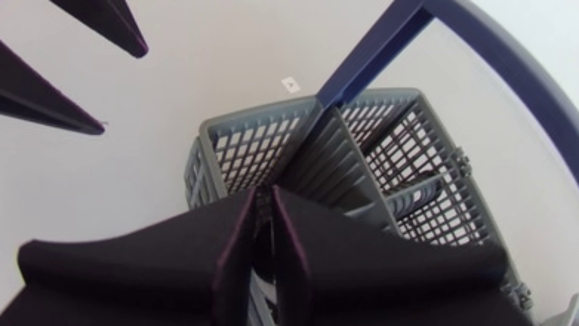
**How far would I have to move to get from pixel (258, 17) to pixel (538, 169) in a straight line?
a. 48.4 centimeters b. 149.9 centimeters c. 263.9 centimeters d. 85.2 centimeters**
a. 48.4 centimeters

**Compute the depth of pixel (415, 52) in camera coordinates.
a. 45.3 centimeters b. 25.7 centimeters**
a. 45.3 centimeters

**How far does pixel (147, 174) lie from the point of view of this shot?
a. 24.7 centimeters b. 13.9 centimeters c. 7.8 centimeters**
a. 24.7 centimeters

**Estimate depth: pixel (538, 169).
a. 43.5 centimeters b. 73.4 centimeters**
a. 43.5 centimeters

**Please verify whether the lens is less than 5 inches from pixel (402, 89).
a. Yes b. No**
b. No

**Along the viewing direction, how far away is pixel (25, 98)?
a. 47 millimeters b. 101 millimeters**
b. 101 millimeters

